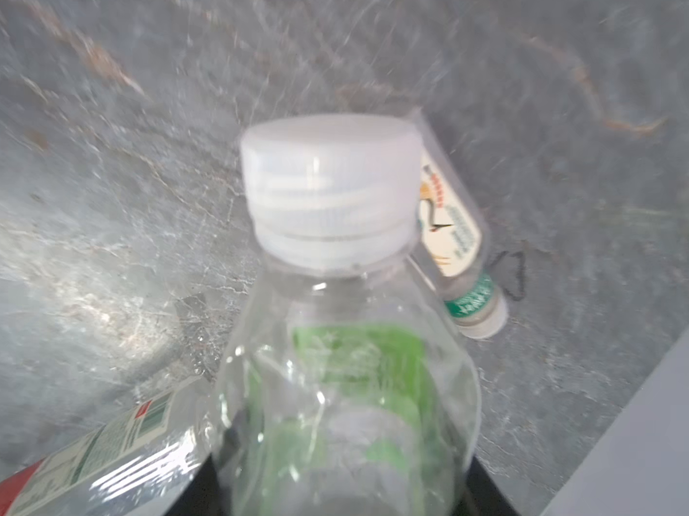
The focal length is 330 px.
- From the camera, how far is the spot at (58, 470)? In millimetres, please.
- approximately 172 mm
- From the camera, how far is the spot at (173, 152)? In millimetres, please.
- approximately 182 mm
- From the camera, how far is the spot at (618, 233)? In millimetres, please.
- approximately 309 mm
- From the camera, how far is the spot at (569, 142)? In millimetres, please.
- approximately 267 mm
